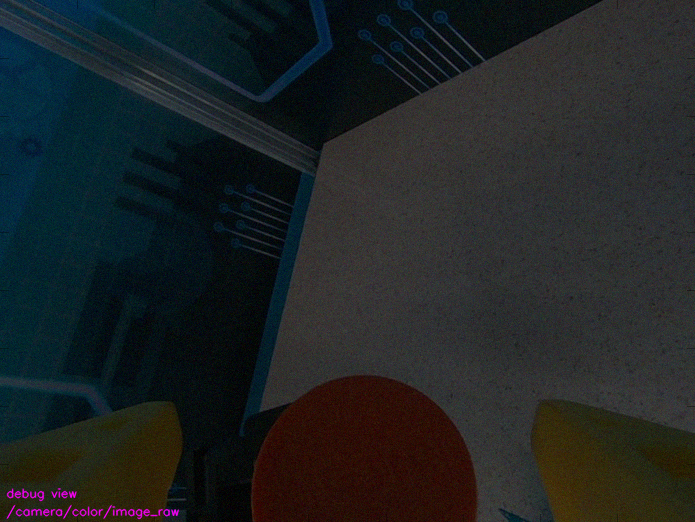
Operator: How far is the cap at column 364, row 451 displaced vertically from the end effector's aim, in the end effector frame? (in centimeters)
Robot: Down: 1.0 centimetres
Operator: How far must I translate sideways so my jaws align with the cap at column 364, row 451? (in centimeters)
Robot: Right: 0.2 centimetres
